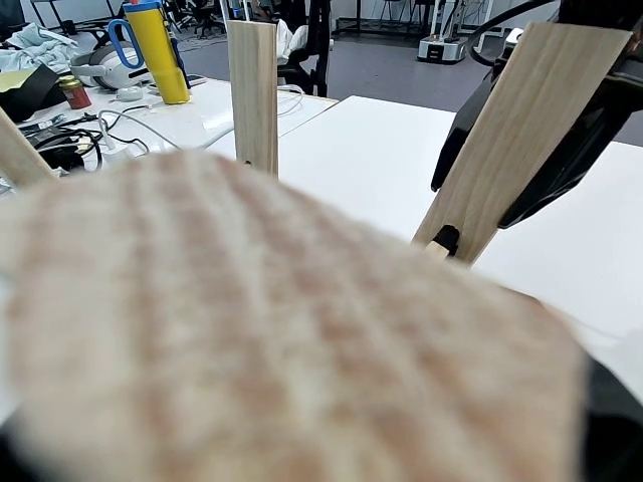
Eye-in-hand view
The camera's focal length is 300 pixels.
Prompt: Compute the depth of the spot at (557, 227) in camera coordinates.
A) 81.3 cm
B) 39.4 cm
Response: B)

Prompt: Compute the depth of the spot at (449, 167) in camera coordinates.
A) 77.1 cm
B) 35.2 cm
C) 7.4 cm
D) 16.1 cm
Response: D)

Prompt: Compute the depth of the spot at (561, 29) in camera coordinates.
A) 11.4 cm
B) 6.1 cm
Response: A)

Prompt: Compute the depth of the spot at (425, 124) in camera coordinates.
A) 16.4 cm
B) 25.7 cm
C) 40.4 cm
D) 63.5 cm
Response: D)

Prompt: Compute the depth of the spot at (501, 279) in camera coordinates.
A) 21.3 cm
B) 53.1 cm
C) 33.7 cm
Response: C)

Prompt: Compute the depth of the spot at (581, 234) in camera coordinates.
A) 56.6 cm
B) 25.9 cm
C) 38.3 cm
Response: C)

